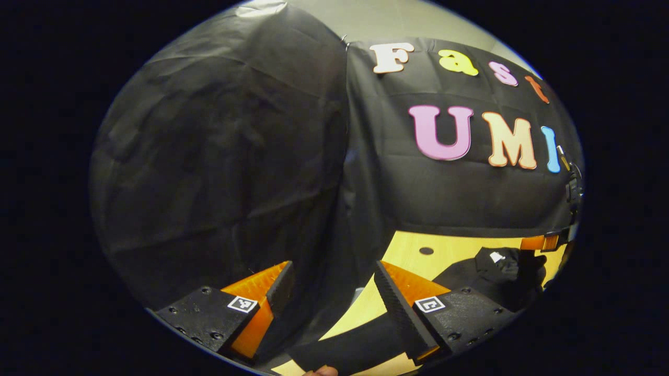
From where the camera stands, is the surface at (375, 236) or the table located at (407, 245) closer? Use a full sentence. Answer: Weighing the surface at (375, 236) against the table located at (407, 245) for camera distance, the nearer is the table located at (407, 245).
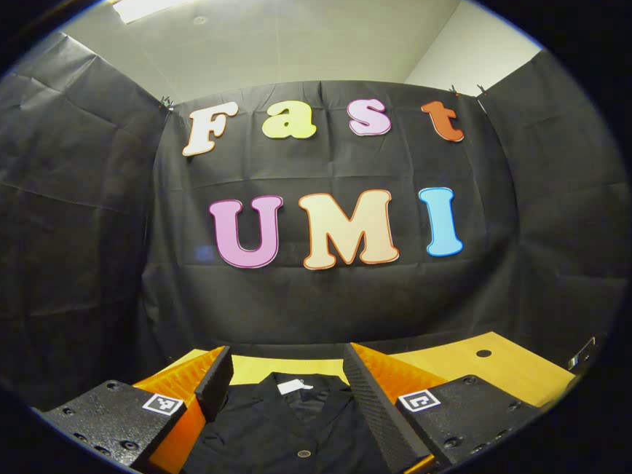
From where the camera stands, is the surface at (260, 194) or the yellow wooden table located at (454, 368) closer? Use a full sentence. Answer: Weighing the surface at (260, 194) against the yellow wooden table located at (454, 368) for camera distance, the nearer is the yellow wooden table located at (454, 368).
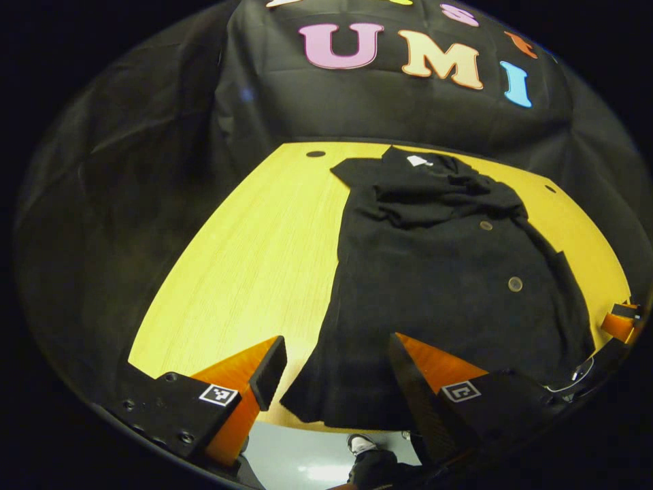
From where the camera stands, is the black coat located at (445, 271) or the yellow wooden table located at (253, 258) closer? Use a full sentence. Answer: Weighing the black coat located at (445, 271) against the yellow wooden table located at (253, 258) for camera distance, the nearer is the black coat.
